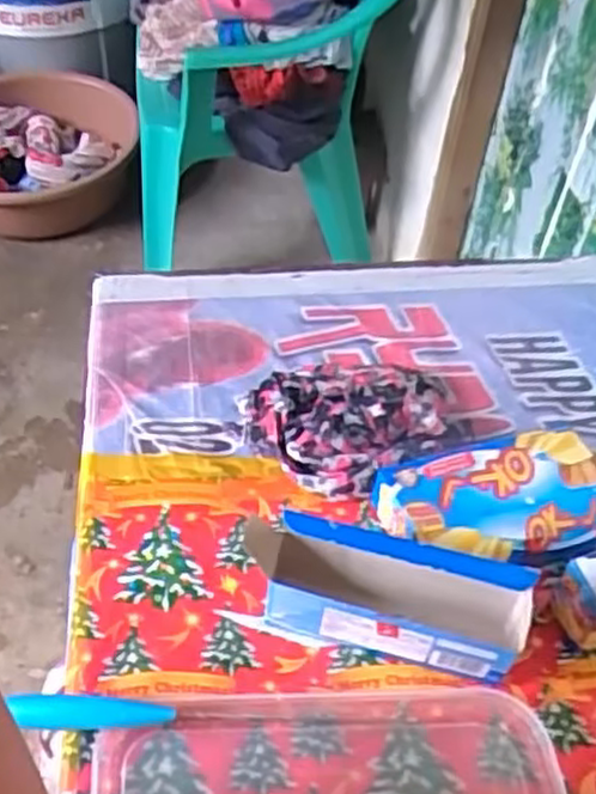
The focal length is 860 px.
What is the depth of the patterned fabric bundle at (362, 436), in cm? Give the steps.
Edge pixels: (241, 430), (462, 430)
Real size ≈ 19.6 cm
Apparent size = 462 - 241 = 221 px
Distance from the camera = focal length × real size / apparent size = 860 × 19.6 / 221 = 76.3 cm
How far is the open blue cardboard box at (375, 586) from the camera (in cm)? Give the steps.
Edge pixels: (247, 549), (533, 619)
Real size ≈ 21.1 cm
Apparent size = √((533 - 247)² + (619 - 549)²) = 294 px
Distance from the camera = focal length × real size / apparent size = 860 × 21.1 / 294 = 61.7 cm
